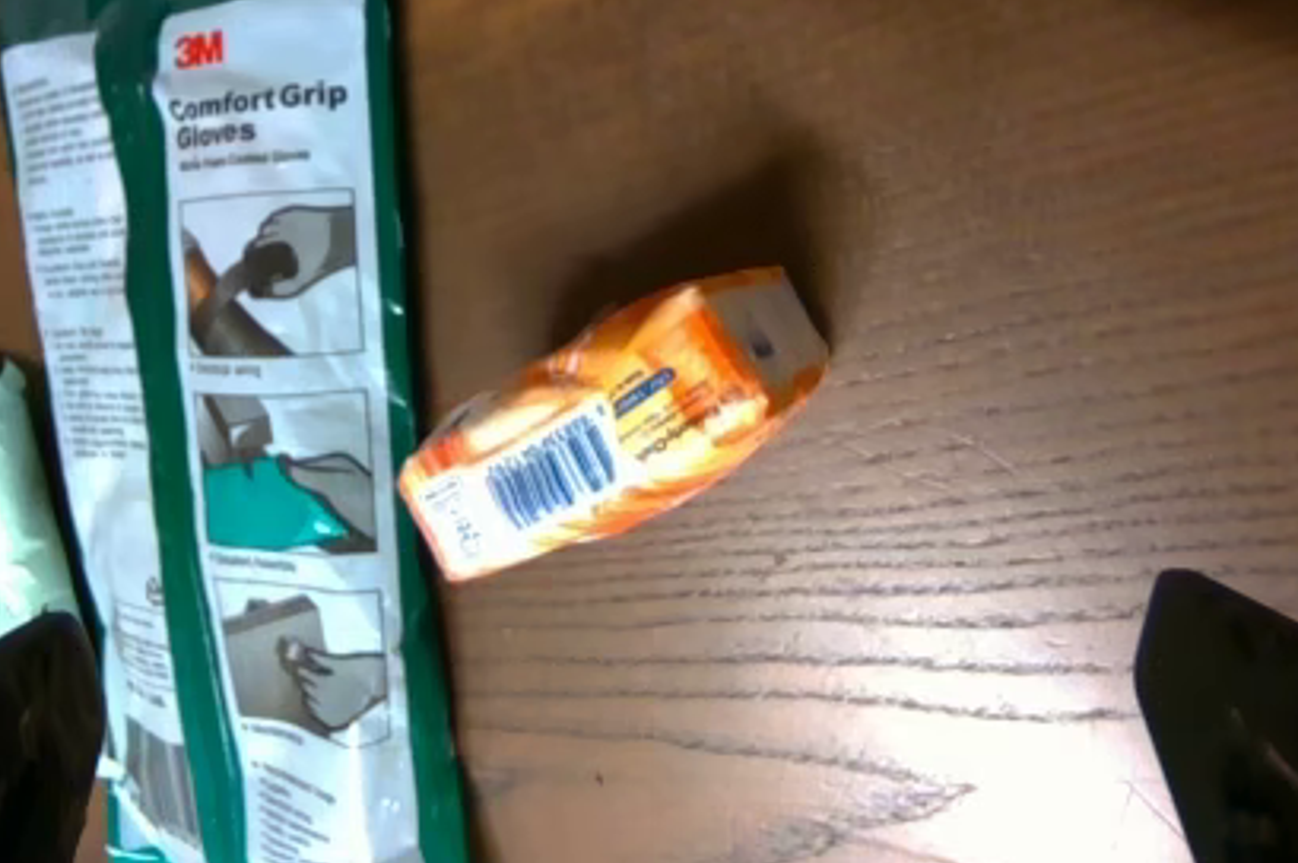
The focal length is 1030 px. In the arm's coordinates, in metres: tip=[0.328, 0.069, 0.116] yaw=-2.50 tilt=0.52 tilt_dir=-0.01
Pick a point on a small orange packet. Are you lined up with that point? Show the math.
Small orange packet: at (642, 410)
Going straight down, the gripper lands at: (854, 409)
Offset right in the picture ~ -0.025 m
Offset up in the picture ~ 0.009 m
Picture right, in the arm's axes = (cos(yaw), sin(yaw)) = (cos(-2.50), sin(-2.50)) = (-0.801, -0.598)
Picture up, in the arm's axes = (-sin(yaw), cos(yaw)) = (0.598, -0.801)
Move = offset right * picture right + offset up * picture up = -0.025 * (-0.801, -0.598) + 0.009 * (0.598, -0.801) = (0.025, 0.008) m
Target = tip + move = (0.328, 0.069) + (0.025, 0.008) = (0.353, 0.077) m
Distance to move = sqrt(0.025**2 + 0.008**2) = 0.026 m
Lined up (within 0.02 m)? 0.026 >= 0.02, so no
